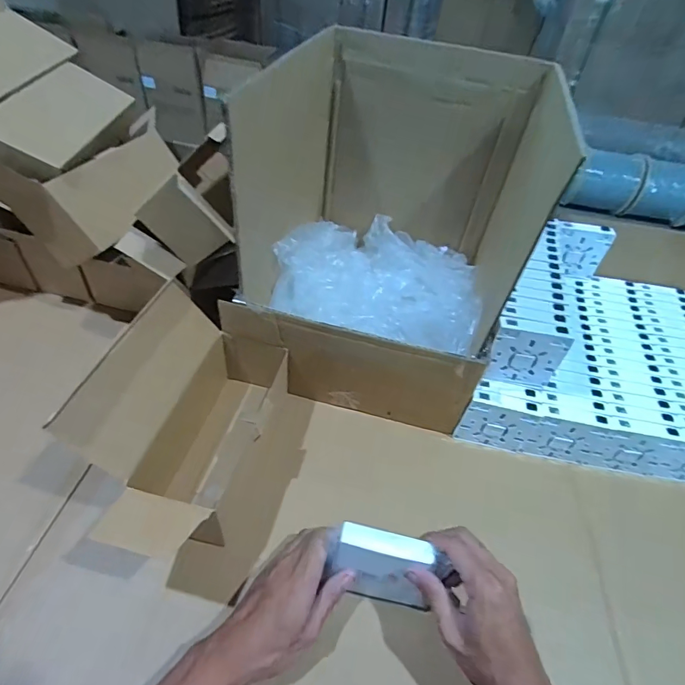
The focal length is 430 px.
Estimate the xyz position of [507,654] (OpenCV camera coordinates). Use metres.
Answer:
(0.129, 0.244, 0.336)

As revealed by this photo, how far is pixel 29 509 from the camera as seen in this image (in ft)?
1.509

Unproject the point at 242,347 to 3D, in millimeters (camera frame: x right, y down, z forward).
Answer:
(-131, 6, 562)

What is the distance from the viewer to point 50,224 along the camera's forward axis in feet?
1.813

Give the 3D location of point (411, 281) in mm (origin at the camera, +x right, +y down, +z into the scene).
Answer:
(102, -91, 637)

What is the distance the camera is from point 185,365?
47.6cm

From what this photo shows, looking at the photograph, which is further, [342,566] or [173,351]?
[173,351]

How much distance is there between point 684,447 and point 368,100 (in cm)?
60.6

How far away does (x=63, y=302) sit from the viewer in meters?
0.693

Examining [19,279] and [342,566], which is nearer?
[342,566]

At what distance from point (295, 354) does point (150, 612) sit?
0.307 metres

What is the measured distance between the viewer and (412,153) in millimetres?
647

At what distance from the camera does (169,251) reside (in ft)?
1.743

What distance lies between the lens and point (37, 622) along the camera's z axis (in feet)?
1.292

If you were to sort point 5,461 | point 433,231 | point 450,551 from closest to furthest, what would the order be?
point 450,551
point 5,461
point 433,231

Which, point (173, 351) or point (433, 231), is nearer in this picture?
point (173, 351)

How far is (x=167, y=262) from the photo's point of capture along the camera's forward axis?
522mm

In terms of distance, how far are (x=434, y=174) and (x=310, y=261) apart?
0.237 m

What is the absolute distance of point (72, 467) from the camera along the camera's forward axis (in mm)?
493

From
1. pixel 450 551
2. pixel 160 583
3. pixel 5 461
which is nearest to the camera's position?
pixel 450 551

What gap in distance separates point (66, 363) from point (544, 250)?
2.224 ft

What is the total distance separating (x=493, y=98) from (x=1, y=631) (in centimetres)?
79.5

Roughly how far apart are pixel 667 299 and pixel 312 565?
69.8cm
